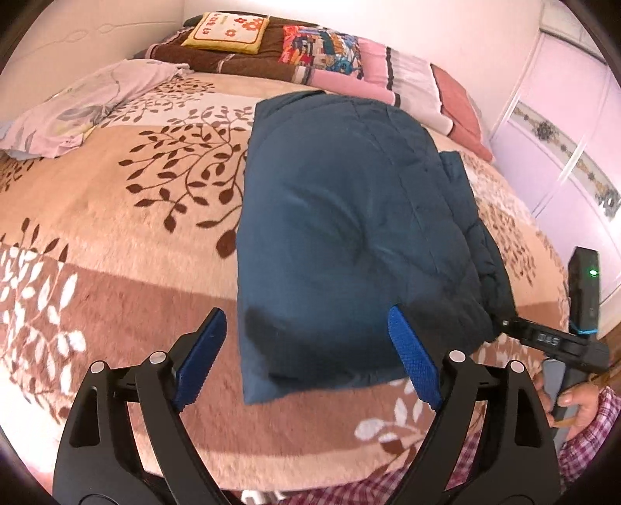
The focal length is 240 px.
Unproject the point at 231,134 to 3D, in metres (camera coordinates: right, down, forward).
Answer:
(-0.134, -0.204, 0.373)

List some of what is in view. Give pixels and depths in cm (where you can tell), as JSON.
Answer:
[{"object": "folded dark blue padded jacket", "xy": [349, 233], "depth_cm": 14.6}, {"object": "leaf-patterned bed blanket", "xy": [117, 218], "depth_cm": 20.8}, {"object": "pale crumpled cloth", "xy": [78, 113]}]

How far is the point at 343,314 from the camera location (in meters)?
0.12

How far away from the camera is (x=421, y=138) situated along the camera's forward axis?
0.22 meters

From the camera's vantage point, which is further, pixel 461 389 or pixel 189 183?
pixel 189 183

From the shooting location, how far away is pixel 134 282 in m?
0.18

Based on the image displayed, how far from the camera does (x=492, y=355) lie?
0.24m

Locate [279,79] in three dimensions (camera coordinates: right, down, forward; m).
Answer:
(-0.105, -0.653, 0.742)

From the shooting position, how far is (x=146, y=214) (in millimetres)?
224

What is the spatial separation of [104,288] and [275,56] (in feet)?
3.45

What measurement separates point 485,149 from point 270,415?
1540mm

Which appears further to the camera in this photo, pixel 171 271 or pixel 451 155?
pixel 451 155

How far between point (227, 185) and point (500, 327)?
35.9 cm

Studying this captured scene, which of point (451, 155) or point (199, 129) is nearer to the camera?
point (451, 155)

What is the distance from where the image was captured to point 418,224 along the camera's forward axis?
159 millimetres

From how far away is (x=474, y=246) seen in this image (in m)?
0.20

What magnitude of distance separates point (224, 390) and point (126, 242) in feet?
0.58

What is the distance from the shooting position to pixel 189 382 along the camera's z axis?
68mm
